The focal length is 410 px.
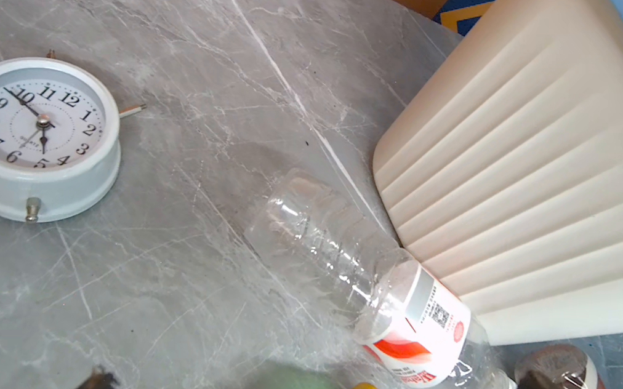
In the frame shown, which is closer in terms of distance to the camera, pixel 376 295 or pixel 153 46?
pixel 376 295

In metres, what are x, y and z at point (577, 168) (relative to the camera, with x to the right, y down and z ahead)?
(0.141, -0.013, 0.216)

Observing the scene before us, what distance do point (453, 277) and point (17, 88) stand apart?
312 millimetres

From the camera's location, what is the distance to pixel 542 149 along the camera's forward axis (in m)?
0.230

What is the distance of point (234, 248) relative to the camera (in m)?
0.305

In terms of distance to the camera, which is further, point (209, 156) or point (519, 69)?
point (209, 156)

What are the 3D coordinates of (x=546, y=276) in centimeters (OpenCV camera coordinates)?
(14.3, 4.6, 25.3)

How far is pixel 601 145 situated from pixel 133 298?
27.6cm

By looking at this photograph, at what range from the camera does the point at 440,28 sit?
1.755 feet

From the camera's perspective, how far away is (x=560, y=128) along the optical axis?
218mm

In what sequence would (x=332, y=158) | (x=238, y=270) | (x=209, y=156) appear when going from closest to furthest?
(x=238, y=270) < (x=209, y=156) < (x=332, y=158)

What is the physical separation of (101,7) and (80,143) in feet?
0.480

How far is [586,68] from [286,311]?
231 millimetres

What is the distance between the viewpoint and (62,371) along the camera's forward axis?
23.8 centimetres

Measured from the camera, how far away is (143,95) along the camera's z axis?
1.048 ft

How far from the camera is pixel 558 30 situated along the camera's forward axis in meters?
0.205

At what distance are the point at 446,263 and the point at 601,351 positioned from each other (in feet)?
0.775

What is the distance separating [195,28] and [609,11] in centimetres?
30.9

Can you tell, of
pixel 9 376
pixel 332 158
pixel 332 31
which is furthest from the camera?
pixel 332 31

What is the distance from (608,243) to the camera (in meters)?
0.217

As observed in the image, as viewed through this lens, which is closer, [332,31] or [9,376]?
[9,376]

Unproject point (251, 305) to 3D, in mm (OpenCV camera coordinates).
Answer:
(-42, 71, 295)

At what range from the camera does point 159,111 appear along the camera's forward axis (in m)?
0.320
